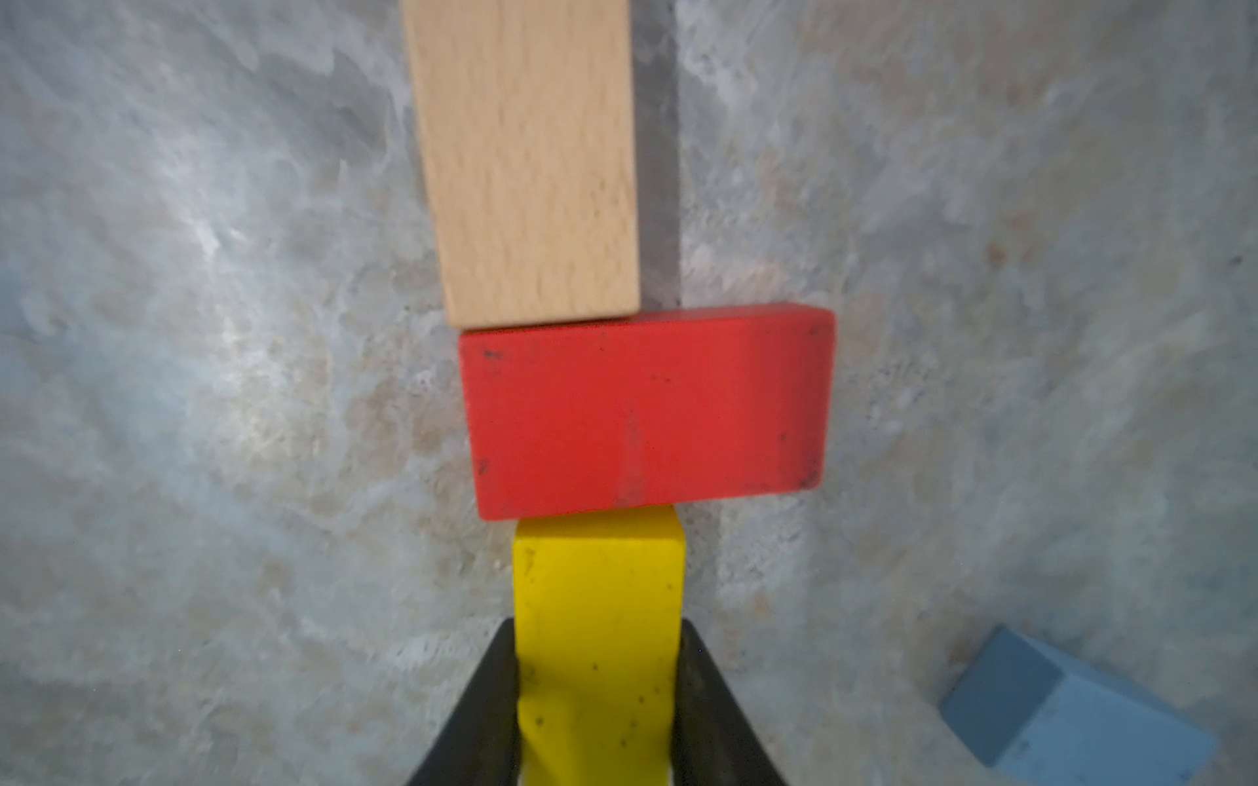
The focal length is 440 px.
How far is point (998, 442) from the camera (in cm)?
10.1
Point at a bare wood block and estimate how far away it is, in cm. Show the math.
Pixel: (521, 69)
Edge pixels: (422, 164), (633, 156)
Apparent span = √((633 - 422)² + (164 - 156)²) = 211 px
Real span ≈ 3.0 cm
Distance = focal length × real span / apparent span = 440 × 3.0 / 211 = 6.3 cm
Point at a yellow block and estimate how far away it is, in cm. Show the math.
Pixel: (600, 566)
Edge pixels: (516, 645), (679, 645)
Apparent span = 679 - 516 = 163 px
Real span ≈ 2.9 cm
Distance = focal length × real span / apparent span = 440 × 2.9 / 163 = 7.8 cm
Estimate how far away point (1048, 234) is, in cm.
8.9
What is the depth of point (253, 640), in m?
0.092
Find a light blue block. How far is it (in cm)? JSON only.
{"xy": [1055, 722], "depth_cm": 10.4}
